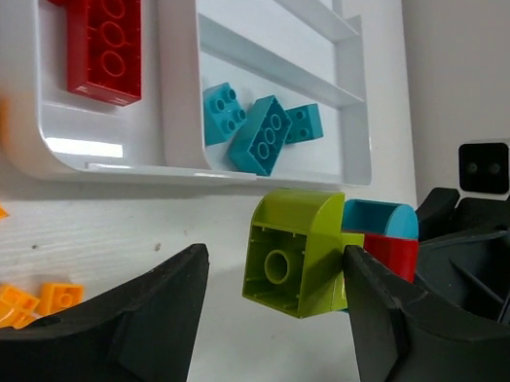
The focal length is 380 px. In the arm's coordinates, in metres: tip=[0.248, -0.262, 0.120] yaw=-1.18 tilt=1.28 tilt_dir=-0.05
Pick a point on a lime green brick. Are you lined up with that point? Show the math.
Lime green brick: at (299, 255)
Spot straight below the gripper: (280, 252)
Offset right in the image ≈ 0.003 m
Offset up in the image ≈ -0.001 m
Image right, in the arm's axes = (cos(yaw), sin(yaw)) = (cos(-1.18), sin(-1.18)) = (0.381, -0.925)
Image up, in the arm's axes = (-sin(yaw), cos(yaw)) = (0.925, 0.381)
Move = offset right × image right + offset up × image up = 0.003 × (0.381, -0.925) + (-0.001) × (0.925, 0.381) = (0.000, -0.003) m
Goal = tip + move = (0.248, -0.262) + (0.000, -0.003) = (0.248, -0.265) m
Distance to move = √(0.000² + (-0.003)²) = 0.003 m
Lined up (within 0.02 m)? 0.003 < 0.02, so yes
